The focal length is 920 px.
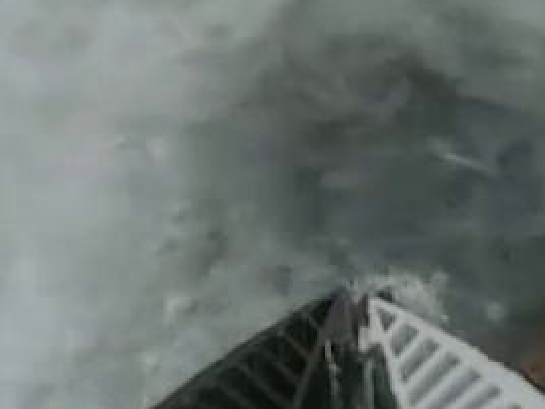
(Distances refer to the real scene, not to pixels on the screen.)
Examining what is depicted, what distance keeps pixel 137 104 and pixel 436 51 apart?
102 mm

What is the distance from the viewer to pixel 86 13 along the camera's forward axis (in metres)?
0.308

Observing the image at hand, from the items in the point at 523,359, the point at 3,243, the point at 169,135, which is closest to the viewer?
the point at 523,359

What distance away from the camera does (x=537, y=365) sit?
19.5 centimetres

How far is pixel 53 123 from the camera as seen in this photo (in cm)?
30.8

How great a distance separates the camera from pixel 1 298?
0.309 meters

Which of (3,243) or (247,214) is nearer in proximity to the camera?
(247,214)

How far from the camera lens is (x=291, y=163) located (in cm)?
24.6

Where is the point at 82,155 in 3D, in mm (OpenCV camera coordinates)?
(-59, -15, 297)

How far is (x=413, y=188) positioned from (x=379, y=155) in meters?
0.014

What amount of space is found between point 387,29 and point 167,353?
0.353ft

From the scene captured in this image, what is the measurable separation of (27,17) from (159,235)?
0.342 feet

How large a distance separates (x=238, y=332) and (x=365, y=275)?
4.1cm

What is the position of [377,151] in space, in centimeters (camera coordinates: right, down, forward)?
(2.6, -1.3, 23.0)

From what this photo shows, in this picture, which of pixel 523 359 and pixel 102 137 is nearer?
pixel 523 359

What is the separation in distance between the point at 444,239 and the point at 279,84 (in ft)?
0.223

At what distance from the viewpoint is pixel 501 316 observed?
8.02 inches

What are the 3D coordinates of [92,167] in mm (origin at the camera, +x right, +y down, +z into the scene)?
(-55, -11, 293)

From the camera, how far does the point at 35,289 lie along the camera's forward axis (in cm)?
30.0

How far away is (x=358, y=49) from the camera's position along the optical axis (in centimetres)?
23.9

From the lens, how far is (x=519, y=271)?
20.2cm

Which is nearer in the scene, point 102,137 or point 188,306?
point 188,306

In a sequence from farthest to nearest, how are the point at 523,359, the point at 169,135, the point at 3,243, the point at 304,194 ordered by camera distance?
the point at 3,243 → the point at 169,135 → the point at 304,194 → the point at 523,359
